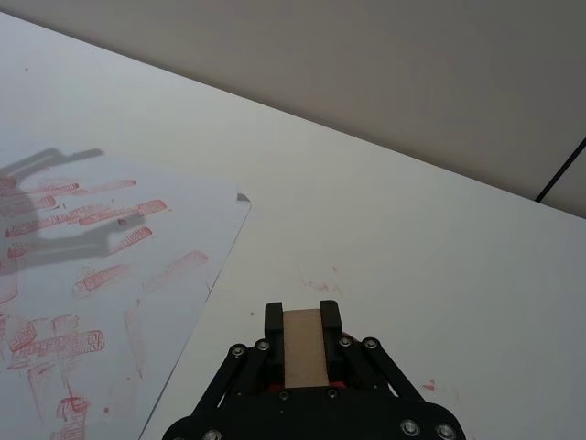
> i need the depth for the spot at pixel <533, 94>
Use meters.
approx. 0.282 m
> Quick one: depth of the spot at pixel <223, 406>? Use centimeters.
approx. 10.7 cm
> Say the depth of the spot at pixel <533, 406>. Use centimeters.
approx. 20.5 cm
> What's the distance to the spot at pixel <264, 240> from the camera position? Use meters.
approx. 0.262 m
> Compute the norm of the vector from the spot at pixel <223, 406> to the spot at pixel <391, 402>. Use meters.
approx. 0.050 m
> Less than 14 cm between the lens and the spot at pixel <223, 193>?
no
